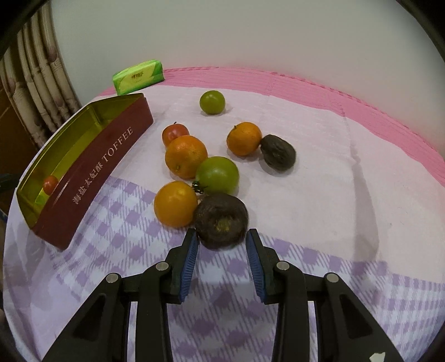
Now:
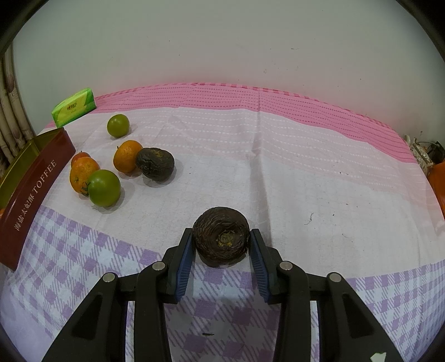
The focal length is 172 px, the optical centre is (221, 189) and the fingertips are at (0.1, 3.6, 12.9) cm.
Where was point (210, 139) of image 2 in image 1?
[312, 136]
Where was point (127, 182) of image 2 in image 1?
[242, 165]
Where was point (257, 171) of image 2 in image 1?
[360, 177]
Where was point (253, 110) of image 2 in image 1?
[339, 114]
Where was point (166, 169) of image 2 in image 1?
[290, 160]
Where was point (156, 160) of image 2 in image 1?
[286, 151]
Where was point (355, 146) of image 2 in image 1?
[413, 165]
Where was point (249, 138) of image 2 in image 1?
[346, 144]
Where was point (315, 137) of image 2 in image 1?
[387, 151]
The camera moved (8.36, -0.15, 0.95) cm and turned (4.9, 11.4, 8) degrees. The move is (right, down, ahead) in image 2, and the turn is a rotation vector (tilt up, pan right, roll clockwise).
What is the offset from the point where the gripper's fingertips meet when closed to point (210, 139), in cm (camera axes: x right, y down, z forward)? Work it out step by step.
In image 1: (312, 136)
Lens distortion: too large to triangulate
Depth by eye ≈ 20.7 cm
Right of the camera ≈ -1.4 cm
Down from the camera ≈ -6.2 cm
Offset = (right, down, depth) − fingertips = (-1.4, -6.2, 20.7) − (0.1, 3.6, 12.9) = (-1.5, -9.8, 7.8) cm
Would the fingertips close on that exact spot? no
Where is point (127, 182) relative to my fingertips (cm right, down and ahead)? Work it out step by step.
In image 1: (242, 165)
Lens distortion: too large to triangulate
Depth by eye ≈ 16.1 cm
Right of the camera ≈ -9.9 cm
Down from the camera ≈ -0.7 cm
Offset = (right, down, depth) − fingertips = (-9.9, -0.7, 16.1) − (0.1, 3.6, 12.9) = (-10.0, -4.3, 3.2) cm
Would the fingertips close on that exact spot? no
